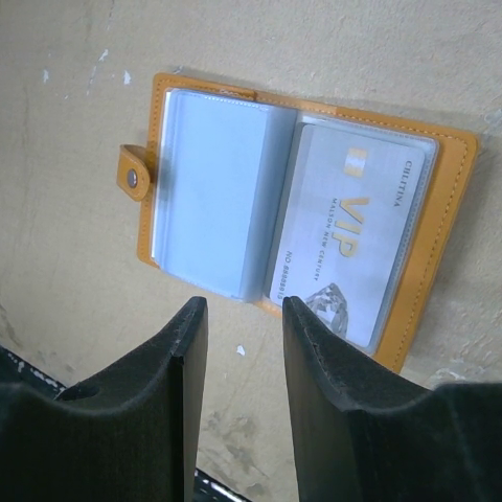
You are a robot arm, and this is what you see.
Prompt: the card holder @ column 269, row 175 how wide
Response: 9.8 cm

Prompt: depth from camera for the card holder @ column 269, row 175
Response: 20.4 cm

